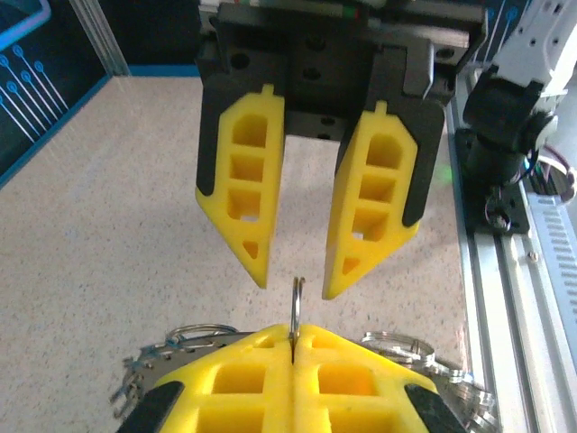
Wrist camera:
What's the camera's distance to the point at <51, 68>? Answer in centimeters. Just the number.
69.1
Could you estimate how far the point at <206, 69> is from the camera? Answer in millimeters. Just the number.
136
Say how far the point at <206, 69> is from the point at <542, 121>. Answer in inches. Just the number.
14.8
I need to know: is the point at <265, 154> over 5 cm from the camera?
yes
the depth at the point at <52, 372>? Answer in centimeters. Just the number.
36.8
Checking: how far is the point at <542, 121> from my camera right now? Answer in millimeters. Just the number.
363
